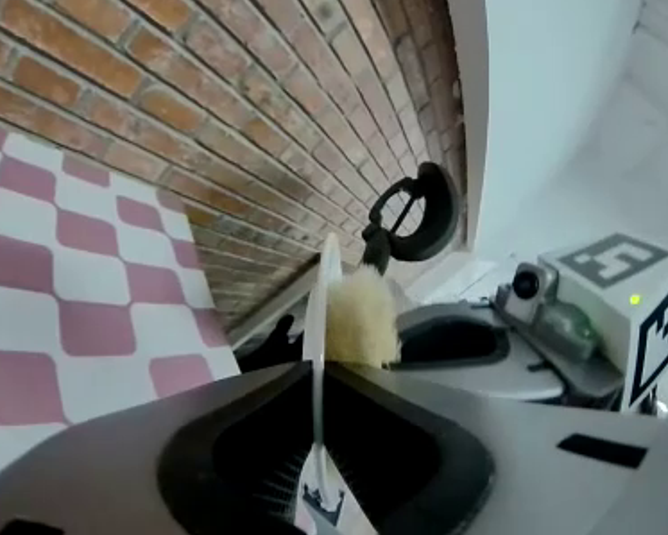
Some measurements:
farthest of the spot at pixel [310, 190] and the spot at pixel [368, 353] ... the spot at pixel [310, 190]
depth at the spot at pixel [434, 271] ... 2.592 m
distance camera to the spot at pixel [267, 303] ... 1.116 m
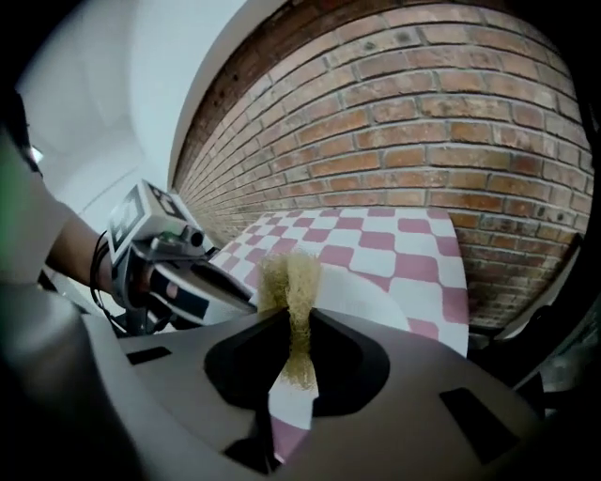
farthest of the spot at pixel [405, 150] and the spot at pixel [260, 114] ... the spot at pixel [260, 114]
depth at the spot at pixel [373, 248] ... 0.308 m
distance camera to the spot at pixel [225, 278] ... 0.152 m
